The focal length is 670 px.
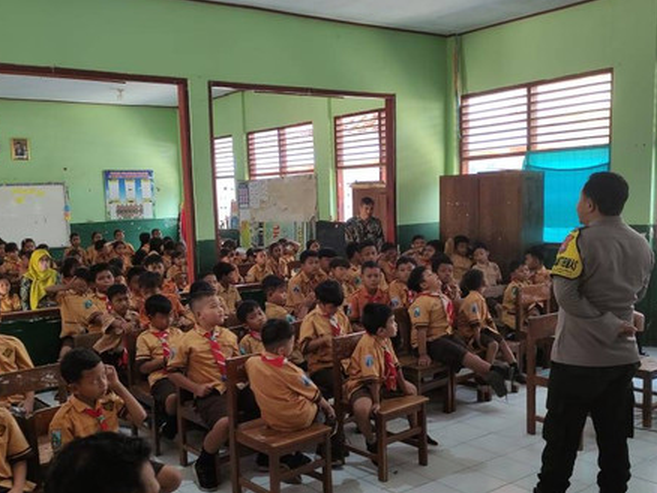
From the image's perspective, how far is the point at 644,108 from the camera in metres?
7.04

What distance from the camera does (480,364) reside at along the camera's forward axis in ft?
16.6

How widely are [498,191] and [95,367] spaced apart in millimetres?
5753

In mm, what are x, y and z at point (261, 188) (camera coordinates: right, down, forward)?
(-907, -783, 9070)

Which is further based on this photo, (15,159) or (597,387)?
(15,159)

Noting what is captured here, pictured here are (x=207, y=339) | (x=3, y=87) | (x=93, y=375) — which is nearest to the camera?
(x=93, y=375)

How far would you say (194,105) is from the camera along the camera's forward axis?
6.81 meters

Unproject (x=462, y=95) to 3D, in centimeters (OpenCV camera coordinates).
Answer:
(174, -196, 893)

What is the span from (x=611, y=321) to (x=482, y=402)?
2.55 metres

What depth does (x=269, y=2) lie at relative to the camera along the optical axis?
708 centimetres

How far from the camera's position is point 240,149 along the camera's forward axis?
39.2ft

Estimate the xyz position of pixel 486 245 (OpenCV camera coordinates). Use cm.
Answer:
(186, -1, 797)

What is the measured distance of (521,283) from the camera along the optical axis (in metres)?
6.39

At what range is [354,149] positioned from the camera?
1019cm

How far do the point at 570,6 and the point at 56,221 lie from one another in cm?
854

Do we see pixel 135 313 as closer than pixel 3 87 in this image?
Yes

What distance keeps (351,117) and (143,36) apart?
426cm

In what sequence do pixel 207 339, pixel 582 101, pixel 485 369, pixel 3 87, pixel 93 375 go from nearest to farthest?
pixel 93 375
pixel 207 339
pixel 485 369
pixel 582 101
pixel 3 87

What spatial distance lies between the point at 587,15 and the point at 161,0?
450 centimetres

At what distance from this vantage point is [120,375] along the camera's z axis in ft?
16.1

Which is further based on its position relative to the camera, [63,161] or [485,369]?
[63,161]

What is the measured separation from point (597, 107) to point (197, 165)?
14.3 ft

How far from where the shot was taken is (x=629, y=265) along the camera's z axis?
3040mm
